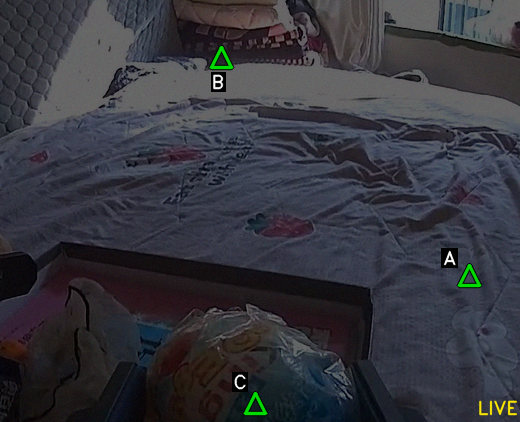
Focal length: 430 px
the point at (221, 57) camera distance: 1.881 m
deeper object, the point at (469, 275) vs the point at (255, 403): the point at (469, 275)
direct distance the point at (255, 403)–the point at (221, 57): 1.950 m
